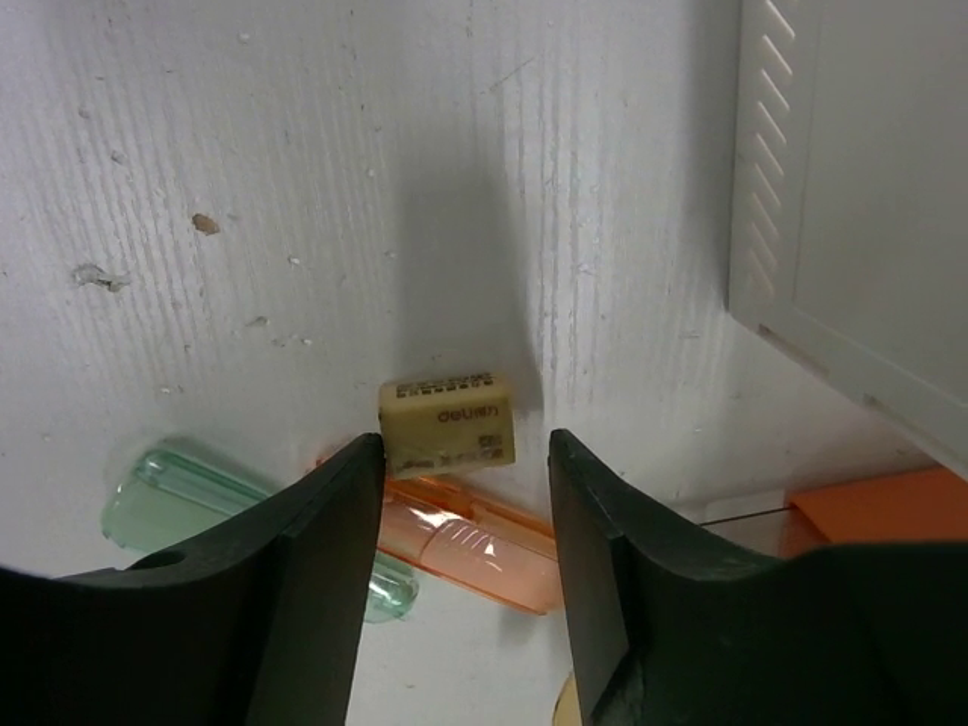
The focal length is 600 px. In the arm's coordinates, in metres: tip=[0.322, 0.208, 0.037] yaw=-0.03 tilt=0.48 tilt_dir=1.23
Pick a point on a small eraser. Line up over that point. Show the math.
Small eraser: pixel (448, 424)
Going straight down, the gripper lands at: (466, 444)
Error right in the image: about -0.004 m
Error up in the image: about 0.007 m
Image right, in the arm's axes = (cos(yaw), sin(yaw)) = (cos(-0.03), sin(-0.03)) = (1.000, -0.030)
Image up, in the arm's axes = (-sin(yaw), cos(yaw)) = (0.030, 1.000)
Move = error right * image right + error up * image up = -0.004 * (1.000, -0.030) + 0.007 * (0.030, 1.000) = (-0.004, 0.007) m
New position = tip + move = (0.322, 0.208) + (-0.004, 0.007) = (0.318, 0.215) m
Distance to move = sqrt((-0.004)^2 + 0.007^2) = 0.008 m
Lined up already (within 0.02 m)? 0.008 < 0.02, so yes
